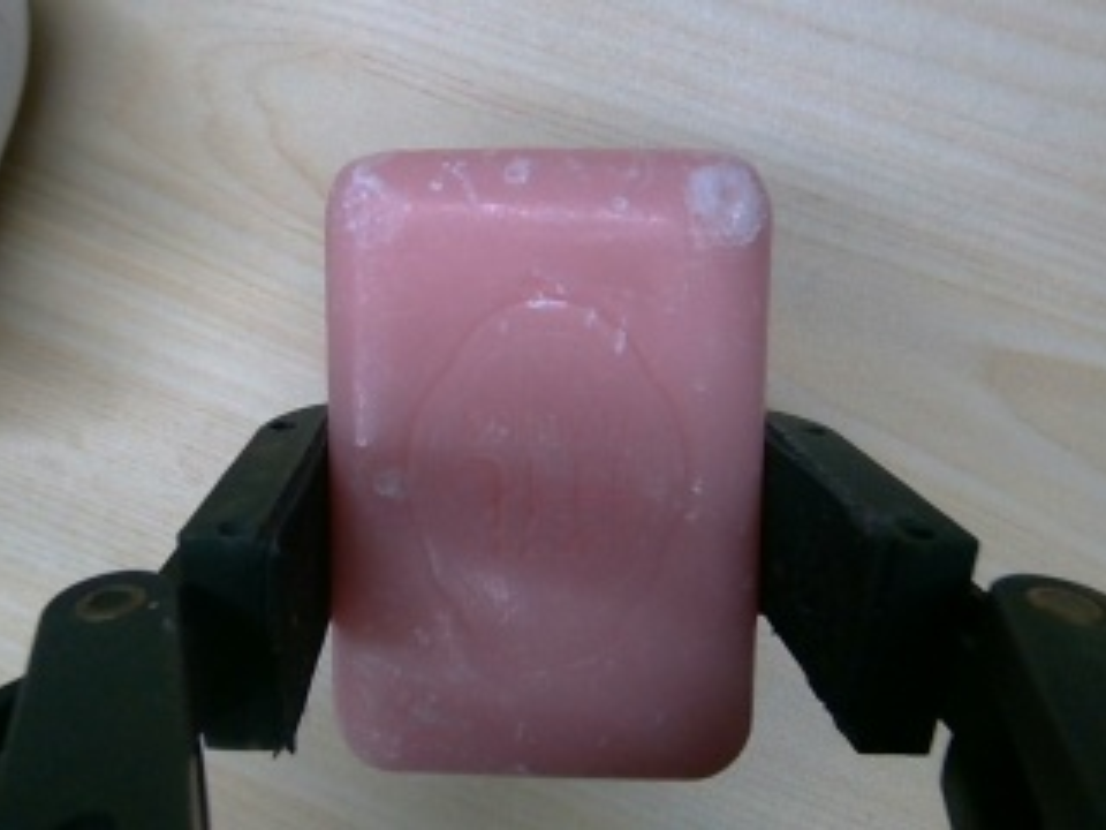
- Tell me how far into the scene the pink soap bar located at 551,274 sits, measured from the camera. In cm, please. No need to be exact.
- 8cm, roughly.
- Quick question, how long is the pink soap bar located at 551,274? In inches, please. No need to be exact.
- 3in end to end.
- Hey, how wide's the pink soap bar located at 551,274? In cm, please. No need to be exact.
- 5cm, roughly.
